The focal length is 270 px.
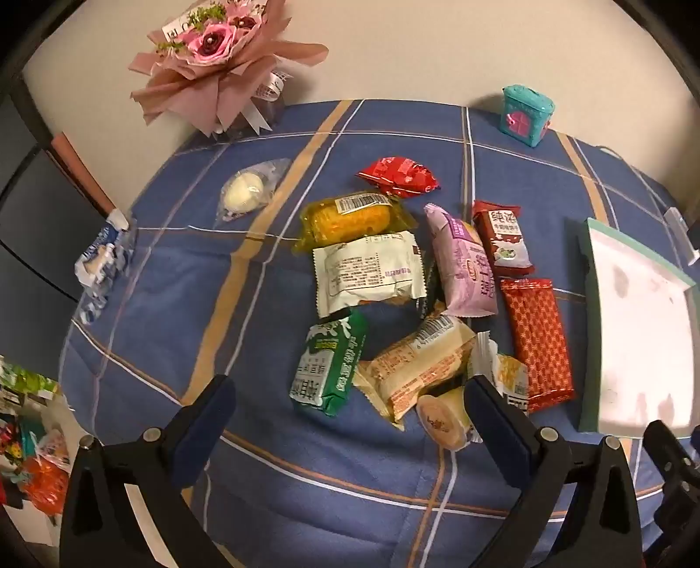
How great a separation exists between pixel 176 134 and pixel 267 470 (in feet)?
2.360

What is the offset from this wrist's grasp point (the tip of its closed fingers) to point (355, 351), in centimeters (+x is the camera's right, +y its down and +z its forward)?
(0.5, 0.1, 5.3)

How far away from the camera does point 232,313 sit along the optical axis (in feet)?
0.798

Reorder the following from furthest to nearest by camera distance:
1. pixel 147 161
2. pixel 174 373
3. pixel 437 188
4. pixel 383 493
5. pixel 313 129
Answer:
pixel 147 161
pixel 313 129
pixel 437 188
pixel 174 373
pixel 383 493

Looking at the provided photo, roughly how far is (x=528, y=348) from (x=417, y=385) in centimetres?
10.4

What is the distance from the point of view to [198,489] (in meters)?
0.167

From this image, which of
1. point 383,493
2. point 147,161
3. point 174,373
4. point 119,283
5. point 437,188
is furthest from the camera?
point 147,161

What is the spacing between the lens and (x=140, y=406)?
8.31 inches

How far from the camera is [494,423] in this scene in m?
0.076

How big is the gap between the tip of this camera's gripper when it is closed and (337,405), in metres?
0.051

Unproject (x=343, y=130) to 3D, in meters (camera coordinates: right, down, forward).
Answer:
(-0.007, -0.266, 0.362)

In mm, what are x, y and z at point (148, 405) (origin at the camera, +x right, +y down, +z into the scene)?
(-212, 112, 210)

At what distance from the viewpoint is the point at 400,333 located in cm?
21.2

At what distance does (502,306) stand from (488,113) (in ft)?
1.302

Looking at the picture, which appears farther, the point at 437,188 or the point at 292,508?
the point at 437,188

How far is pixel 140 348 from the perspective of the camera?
9.61 inches

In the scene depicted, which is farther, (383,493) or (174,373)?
(174,373)

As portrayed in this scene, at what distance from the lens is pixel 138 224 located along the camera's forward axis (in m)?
0.363

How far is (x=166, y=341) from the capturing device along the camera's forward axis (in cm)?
24.2

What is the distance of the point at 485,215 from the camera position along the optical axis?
0.738 feet

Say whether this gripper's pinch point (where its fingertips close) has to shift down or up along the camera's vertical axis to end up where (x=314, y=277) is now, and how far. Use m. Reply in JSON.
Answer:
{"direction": "up", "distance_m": 0.055}

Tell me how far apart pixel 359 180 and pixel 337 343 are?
213 millimetres

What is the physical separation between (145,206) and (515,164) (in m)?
0.627

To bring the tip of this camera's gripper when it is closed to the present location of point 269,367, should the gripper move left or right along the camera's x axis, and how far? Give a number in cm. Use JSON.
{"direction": "left", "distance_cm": 6.6}

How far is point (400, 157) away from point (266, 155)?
234 millimetres

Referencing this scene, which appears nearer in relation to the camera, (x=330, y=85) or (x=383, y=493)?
(x=383, y=493)

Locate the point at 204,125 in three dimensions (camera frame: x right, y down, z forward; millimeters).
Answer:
(-223, -270, 305)
